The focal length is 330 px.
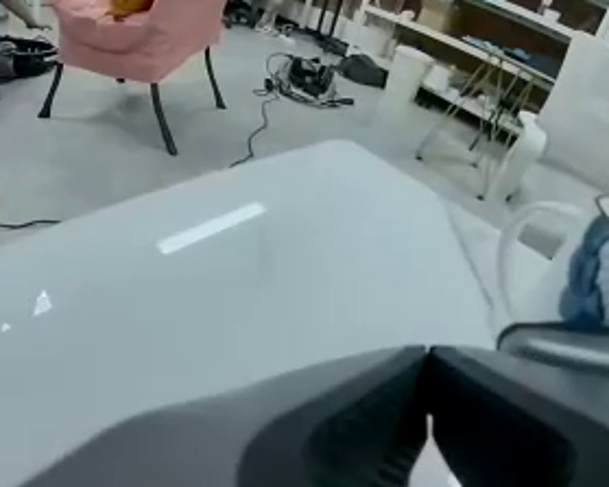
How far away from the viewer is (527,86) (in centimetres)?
180.8

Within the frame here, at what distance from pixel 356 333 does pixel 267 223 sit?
154 millimetres

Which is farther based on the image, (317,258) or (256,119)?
(256,119)

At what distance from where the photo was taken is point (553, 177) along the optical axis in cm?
74.0

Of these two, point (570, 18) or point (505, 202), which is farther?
point (570, 18)

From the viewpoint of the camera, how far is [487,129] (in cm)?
212.3

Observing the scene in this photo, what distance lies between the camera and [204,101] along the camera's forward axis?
1.563 m

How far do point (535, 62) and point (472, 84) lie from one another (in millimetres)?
646

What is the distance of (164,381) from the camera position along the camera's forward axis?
0.237 meters

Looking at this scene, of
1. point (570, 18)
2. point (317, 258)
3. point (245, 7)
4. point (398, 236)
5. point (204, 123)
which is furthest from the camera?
point (245, 7)

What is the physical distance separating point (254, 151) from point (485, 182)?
3.879ft

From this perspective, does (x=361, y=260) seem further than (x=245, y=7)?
No

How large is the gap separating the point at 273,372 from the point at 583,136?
3.328 feet

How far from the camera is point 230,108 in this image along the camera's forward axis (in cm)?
157.0

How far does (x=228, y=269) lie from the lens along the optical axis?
318mm

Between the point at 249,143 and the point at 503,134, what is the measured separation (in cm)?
187.2

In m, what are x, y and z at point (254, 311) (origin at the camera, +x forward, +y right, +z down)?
(0.291, -0.043, 0.056)

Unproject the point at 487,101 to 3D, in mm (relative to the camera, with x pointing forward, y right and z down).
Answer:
(2093, 1360, -1086)

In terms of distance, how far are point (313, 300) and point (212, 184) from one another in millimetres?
190

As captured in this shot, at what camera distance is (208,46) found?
48.96 inches

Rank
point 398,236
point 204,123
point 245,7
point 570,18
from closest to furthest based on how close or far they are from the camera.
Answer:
1. point 398,236
2. point 204,123
3. point 570,18
4. point 245,7

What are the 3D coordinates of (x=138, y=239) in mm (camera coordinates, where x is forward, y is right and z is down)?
(322, -157, -1)

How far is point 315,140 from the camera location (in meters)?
1.492
